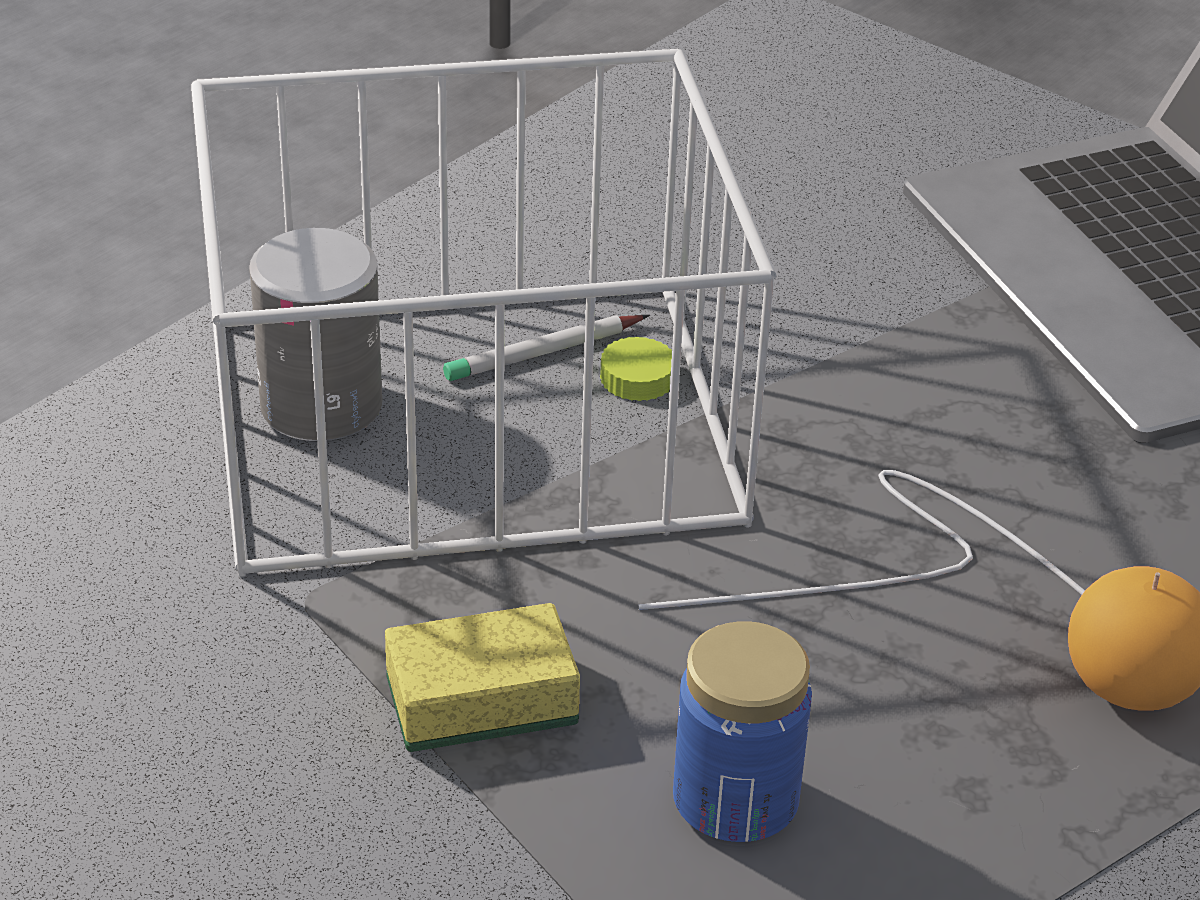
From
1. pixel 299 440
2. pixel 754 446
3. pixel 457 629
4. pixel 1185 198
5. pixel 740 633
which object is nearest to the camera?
pixel 740 633

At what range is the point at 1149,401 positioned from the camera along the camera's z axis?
57.01 inches

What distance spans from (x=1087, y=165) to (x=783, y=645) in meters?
0.646

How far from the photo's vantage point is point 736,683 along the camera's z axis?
1121mm

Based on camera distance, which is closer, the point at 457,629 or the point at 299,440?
the point at 457,629

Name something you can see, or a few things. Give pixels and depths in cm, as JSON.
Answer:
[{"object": "can", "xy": [344, 341], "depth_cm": 136.7}, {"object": "cap", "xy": [636, 368], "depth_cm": 145.5}]

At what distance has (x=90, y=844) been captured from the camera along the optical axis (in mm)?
1164

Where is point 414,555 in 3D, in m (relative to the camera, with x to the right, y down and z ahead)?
(-0.105, 0.060, 1.329)

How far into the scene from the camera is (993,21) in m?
3.213

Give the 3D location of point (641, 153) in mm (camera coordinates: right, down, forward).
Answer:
(30, -212, 1680)

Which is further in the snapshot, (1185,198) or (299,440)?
(1185,198)

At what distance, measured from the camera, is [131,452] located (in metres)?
1.402

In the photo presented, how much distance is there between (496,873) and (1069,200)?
70.7 centimetres

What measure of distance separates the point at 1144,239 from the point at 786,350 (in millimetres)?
274

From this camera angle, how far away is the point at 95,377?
1.458m

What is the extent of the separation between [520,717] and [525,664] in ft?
0.091

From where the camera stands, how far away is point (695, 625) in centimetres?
129.7

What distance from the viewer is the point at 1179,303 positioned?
5.016ft
